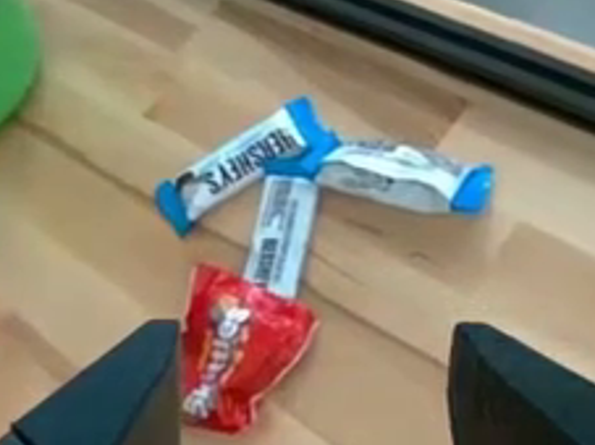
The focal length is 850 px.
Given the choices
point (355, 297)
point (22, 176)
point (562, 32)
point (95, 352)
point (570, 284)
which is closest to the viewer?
point (570, 284)

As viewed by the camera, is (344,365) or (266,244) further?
(266,244)

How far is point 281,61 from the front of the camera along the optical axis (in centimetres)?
47.4

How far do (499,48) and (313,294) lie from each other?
5.84 inches

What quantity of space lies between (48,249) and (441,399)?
0.763 feet

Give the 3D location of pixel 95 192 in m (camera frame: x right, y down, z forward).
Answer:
(-0.114, -0.017, 0.477)

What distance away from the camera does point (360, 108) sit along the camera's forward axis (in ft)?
1.455

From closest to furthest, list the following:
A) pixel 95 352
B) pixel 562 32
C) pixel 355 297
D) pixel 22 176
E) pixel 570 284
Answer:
1. pixel 570 284
2. pixel 355 297
3. pixel 95 352
4. pixel 22 176
5. pixel 562 32

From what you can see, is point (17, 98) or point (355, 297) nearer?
point (355, 297)

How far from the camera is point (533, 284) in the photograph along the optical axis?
0.376 meters

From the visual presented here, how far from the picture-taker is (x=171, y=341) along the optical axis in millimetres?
99

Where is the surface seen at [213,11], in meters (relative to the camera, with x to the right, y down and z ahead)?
(-0.050, -0.125, 0.507)

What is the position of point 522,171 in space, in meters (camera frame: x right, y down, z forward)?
(0.104, -0.024, 0.401)

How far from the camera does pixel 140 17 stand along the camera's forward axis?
1.729 ft

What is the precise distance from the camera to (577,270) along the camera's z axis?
0.373 meters

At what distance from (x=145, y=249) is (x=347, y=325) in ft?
0.397

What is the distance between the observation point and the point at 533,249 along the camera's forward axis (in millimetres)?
383

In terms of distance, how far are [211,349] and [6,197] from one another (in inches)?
7.17

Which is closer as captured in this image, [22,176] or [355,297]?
[355,297]

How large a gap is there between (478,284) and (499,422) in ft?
0.987

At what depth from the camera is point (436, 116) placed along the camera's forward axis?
42.8 centimetres

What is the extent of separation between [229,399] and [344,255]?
8.8 cm

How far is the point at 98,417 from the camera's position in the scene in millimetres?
78
